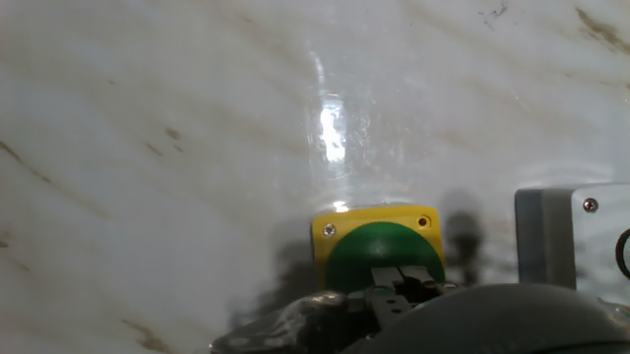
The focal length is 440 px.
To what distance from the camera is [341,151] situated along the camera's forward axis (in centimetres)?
31.0

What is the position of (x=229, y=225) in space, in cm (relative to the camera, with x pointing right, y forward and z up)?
(-6.3, 30.8, -3.2)

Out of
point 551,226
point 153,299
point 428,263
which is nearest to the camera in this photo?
point 428,263

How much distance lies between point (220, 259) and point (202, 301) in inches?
1.24

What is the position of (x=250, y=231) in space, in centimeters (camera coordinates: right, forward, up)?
(-4.9, 30.8, -3.6)

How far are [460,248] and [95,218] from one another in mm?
252

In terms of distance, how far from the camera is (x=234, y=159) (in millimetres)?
309

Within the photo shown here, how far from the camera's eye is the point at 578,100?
1.021 feet

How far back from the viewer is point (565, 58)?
1.022 feet

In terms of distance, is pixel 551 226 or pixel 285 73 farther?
pixel 285 73

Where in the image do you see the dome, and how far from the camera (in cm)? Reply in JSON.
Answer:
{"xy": [379, 246], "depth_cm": 22.4}

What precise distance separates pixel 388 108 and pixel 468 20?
83mm

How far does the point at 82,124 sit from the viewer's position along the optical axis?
0.309 m

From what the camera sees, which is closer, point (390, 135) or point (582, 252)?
point (582, 252)

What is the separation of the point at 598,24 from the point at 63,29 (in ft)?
1.224

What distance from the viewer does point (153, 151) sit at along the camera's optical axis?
0.309 meters

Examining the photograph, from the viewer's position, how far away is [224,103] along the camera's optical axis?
0.310 meters

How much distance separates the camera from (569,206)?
241mm
